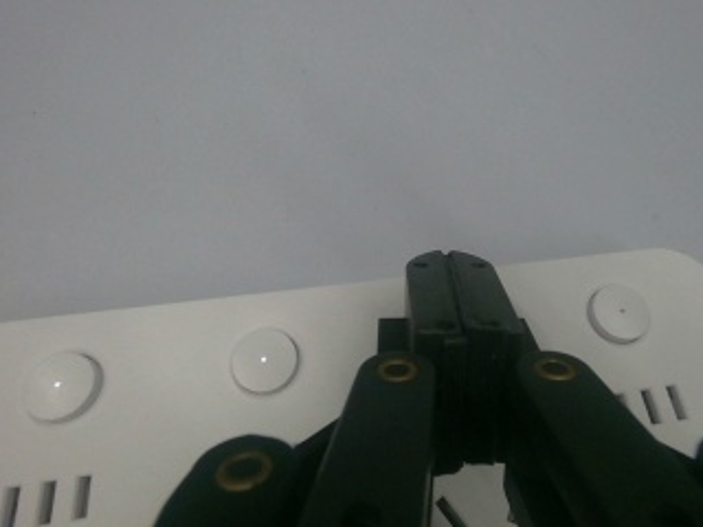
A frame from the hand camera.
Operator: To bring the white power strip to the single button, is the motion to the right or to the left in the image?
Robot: right
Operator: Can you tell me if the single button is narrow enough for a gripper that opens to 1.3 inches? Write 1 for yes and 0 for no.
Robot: 1
